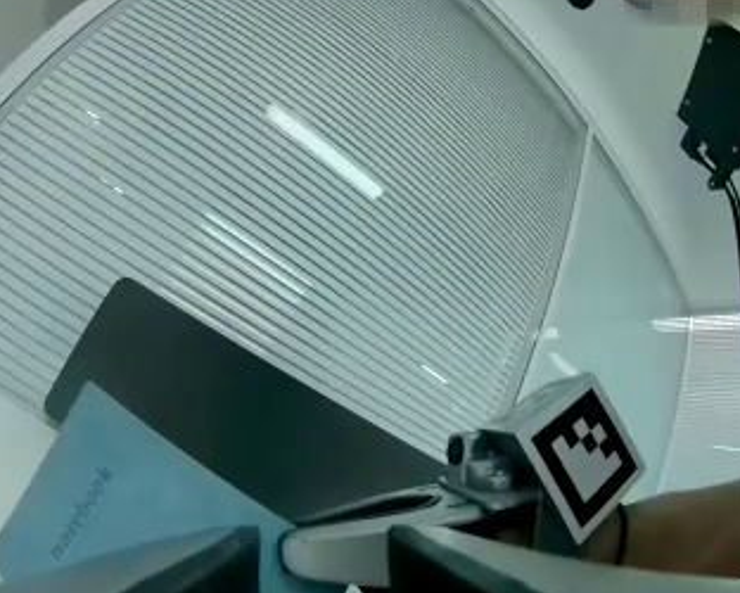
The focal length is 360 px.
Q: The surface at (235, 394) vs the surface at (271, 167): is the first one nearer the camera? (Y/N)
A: Y.
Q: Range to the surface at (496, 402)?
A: 82.6 centimeters.
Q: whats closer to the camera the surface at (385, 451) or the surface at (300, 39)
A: The surface at (385, 451).
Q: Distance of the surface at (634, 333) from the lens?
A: 127.8 centimeters.
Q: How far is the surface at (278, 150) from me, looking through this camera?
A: 65.2 centimeters.
